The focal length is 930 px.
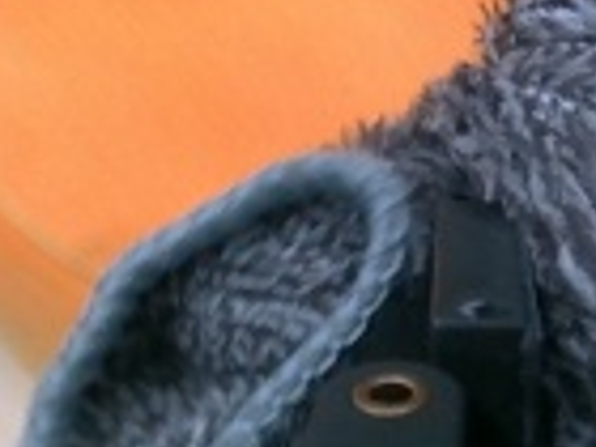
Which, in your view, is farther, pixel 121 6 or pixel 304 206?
pixel 121 6

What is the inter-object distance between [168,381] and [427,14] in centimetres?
5.1

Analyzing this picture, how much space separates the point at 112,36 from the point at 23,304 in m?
0.034

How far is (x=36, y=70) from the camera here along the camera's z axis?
12.4cm

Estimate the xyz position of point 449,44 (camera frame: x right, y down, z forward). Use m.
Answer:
(0.018, -0.021, 0.108)

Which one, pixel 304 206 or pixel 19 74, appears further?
pixel 19 74

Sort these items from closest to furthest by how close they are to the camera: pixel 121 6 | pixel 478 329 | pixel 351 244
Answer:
1. pixel 478 329
2. pixel 351 244
3. pixel 121 6

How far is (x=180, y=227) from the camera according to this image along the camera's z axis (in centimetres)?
9.9

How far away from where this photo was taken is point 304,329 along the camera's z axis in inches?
3.72

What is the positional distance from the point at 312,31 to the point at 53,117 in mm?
32

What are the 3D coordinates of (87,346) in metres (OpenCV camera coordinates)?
(-0.021, 0.012, 0.101)

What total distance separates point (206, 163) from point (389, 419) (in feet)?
0.160

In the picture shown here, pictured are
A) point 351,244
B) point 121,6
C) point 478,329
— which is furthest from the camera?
point 121,6

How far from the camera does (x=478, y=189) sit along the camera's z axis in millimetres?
90

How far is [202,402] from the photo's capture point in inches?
3.84

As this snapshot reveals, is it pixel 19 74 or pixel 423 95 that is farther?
pixel 19 74

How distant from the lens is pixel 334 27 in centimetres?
11.2

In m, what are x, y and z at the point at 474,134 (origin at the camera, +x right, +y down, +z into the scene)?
(0.018, -0.009, 0.091)

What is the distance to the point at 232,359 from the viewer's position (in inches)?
3.84

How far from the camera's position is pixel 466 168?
9.1 cm

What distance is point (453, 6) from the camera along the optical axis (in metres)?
0.110

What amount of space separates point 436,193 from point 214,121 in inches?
1.19

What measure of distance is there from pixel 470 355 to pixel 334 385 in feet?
0.035
